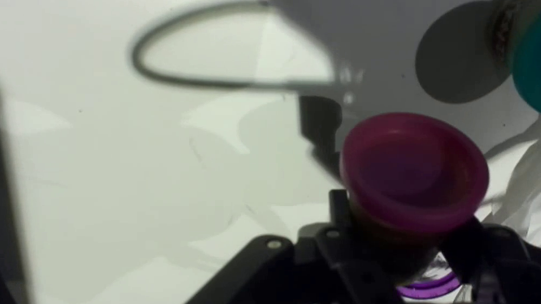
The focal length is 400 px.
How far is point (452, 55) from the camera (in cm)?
21.4
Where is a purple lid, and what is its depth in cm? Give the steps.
Position in the image: (414, 164)
Endpoints: (341, 152), (485, 193)
Size in pixels = sqrt((485 - 341)^2 + (193 - 152)^2) = 150 px
Actual size: about 5.0 cm
Distance from the camera = focal length * actual size / size in pixels = 400 * 5.0 / 150 = 13.3 cm
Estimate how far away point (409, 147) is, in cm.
14.7
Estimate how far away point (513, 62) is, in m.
0.162
